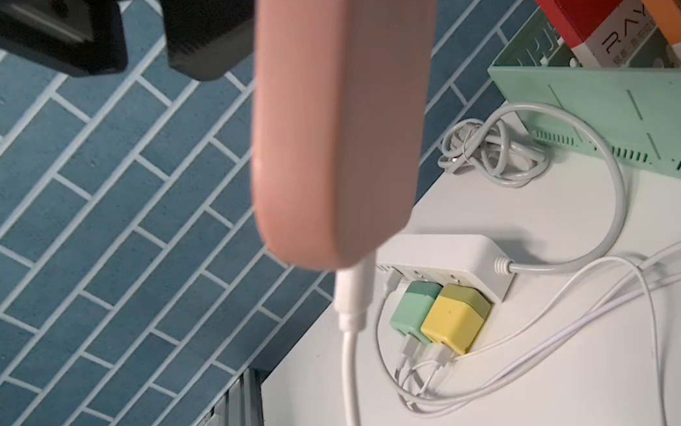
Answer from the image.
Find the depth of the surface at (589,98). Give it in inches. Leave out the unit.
11.1
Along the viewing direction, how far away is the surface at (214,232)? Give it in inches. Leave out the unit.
21.6
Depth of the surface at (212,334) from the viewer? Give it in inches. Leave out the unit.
22.8
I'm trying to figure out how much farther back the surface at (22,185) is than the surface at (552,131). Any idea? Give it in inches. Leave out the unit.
5.5
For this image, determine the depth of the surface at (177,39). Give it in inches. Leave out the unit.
4.7
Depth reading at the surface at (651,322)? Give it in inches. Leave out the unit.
8.6
